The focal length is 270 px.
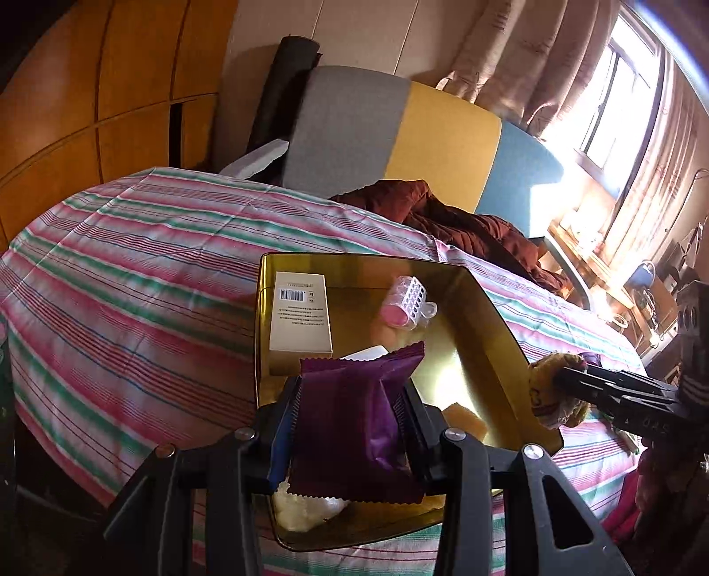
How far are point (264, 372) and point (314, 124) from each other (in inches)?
37.63

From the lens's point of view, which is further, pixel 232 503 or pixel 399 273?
pixel 399 273

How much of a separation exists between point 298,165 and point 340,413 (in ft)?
3.382

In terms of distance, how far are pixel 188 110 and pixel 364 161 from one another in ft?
2.542

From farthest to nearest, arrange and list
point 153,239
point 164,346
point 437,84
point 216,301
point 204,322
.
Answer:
1. point 437,84
2. point 153,239
3. point 216,301
4. point 204,322
5. point 164,346

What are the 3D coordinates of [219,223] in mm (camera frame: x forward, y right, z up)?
(390, -208, 139)

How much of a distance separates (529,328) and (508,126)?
0.892 m

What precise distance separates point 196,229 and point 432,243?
410 mm

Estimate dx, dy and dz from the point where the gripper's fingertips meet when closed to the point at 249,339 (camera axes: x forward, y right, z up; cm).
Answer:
(13.5, -10.1, 0.4)

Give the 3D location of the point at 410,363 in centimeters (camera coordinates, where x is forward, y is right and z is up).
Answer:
(10.6, 2.5, -2.2)

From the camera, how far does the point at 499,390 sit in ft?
0.941

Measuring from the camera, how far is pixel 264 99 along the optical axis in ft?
2.686

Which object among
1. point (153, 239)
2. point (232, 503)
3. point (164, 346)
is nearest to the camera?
point (232, 503)

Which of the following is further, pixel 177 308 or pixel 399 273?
pixel 399 273

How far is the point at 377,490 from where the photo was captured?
0.244ft

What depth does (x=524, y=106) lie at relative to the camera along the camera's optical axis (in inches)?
28.62

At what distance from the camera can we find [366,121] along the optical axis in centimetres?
80.5

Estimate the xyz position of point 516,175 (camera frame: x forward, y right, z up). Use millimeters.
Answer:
(837, 669, 536)

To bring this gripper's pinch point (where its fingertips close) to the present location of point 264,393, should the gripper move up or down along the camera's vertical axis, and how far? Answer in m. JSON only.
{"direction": "down", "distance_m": 0.029}

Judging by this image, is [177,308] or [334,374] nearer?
[334,374]

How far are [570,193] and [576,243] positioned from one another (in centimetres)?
29.6

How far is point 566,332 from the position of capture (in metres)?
0.438

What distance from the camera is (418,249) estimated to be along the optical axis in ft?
1.513

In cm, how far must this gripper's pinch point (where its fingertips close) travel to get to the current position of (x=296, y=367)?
9.4

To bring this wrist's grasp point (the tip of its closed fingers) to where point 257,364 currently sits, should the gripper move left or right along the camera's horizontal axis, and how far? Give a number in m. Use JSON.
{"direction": "left", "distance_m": 0.068}

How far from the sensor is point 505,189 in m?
0.872

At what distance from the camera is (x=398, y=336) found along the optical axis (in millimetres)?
314
